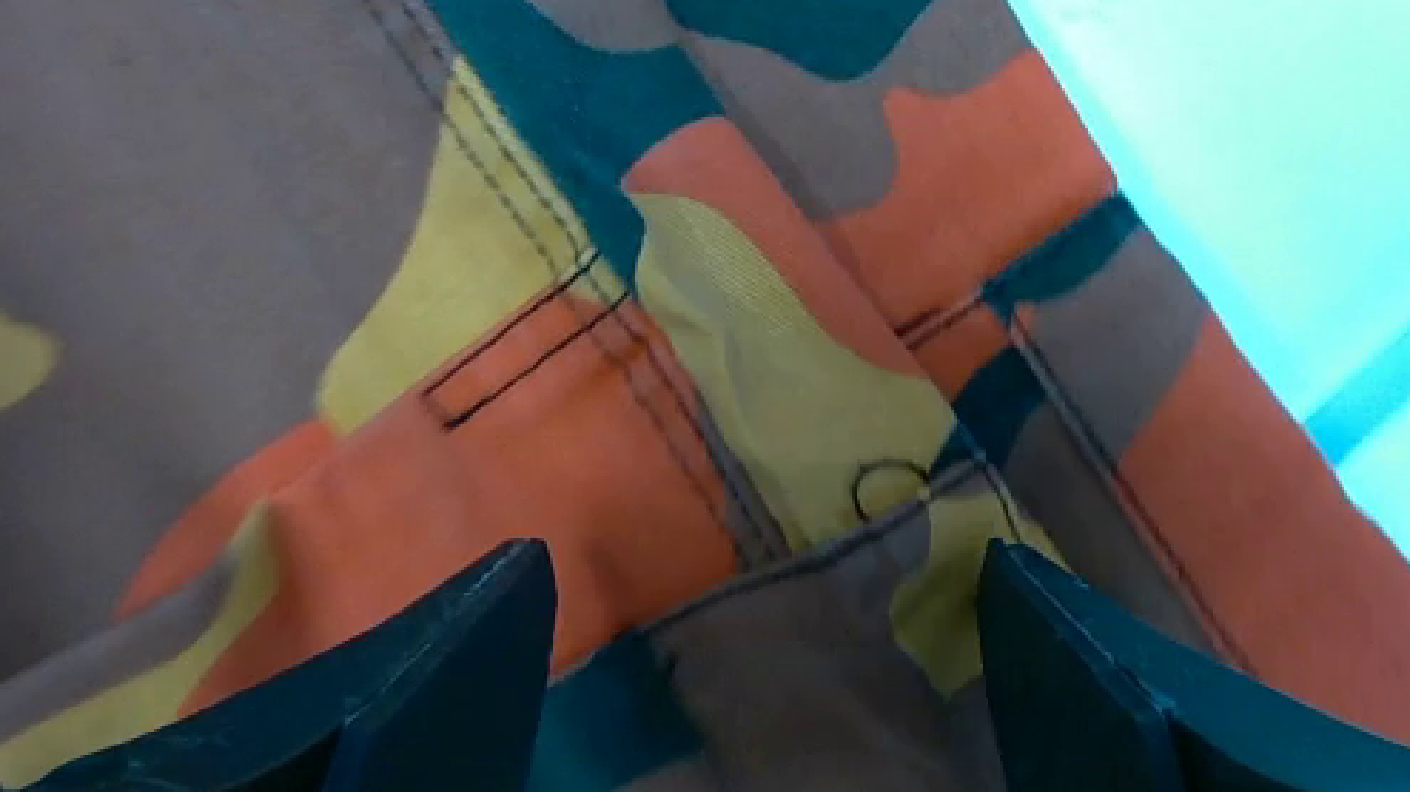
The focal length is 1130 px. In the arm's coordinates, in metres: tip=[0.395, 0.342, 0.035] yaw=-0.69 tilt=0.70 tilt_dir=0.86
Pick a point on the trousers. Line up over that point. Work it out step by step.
Trousers: pixel (289, 158)
Spot straight below the gripper: (759, 551)
Error right in the image ~ -0.066 m
Error up in the image ~ 0.055 m
Image right, in the arm's axes = (cos(yaw), sin(yaw)) = (cos(-0.69), sin(-0.69)) = (0.771, -0.637)
Image up, in the arm's axes = (-sin(yaw), cos(yaw)) = (0.637, 0.771)
Move = error right * image right + error up * image up = -0.066 * (0.771, -0.637) + 0.055 * (0.637, 0.771) = (-0.016, 0.084) m
Goal = tip + move = (0.395, 0.342) + (-0.016, 0.084) = (0.379, 0.426) m
Distance to move = sqrt((-0.016)**2 + 0.084**2) = 0.086 m
Already lined up (within 0.02 m)? 0.086 >= 0.02, so no
